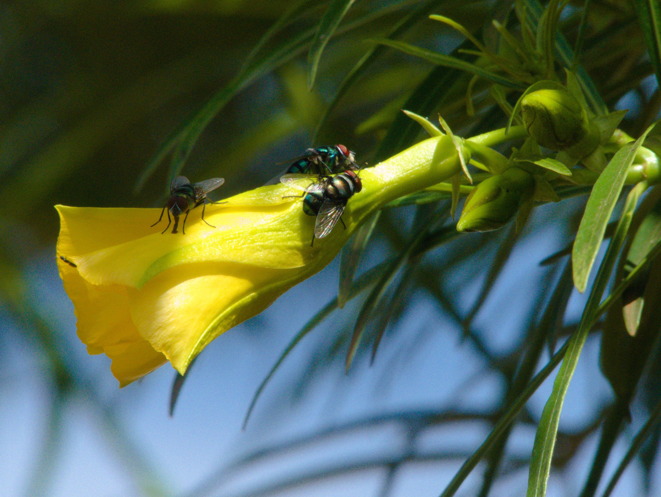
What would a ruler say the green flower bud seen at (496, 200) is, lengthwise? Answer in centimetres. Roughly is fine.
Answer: around 1 centimetre
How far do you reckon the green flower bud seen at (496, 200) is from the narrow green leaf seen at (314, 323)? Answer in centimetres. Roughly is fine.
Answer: around 5 centimetres
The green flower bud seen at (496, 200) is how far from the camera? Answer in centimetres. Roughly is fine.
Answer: around 10 centimetres
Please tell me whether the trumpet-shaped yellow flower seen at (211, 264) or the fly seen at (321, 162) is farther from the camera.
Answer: the fly
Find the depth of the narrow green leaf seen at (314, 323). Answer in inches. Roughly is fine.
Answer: around 5 inches
